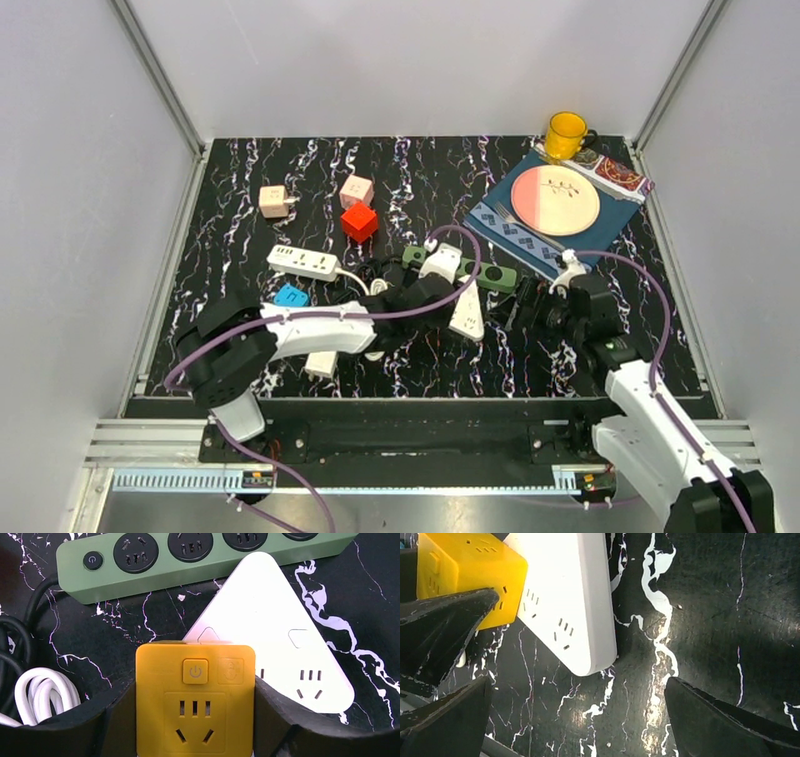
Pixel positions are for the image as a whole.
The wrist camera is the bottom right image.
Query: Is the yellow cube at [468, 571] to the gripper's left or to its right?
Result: Left
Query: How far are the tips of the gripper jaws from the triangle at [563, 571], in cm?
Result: Approximately 8.9 cm
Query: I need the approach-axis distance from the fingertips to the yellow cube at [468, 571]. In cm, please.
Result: Approximately 8.8 cm
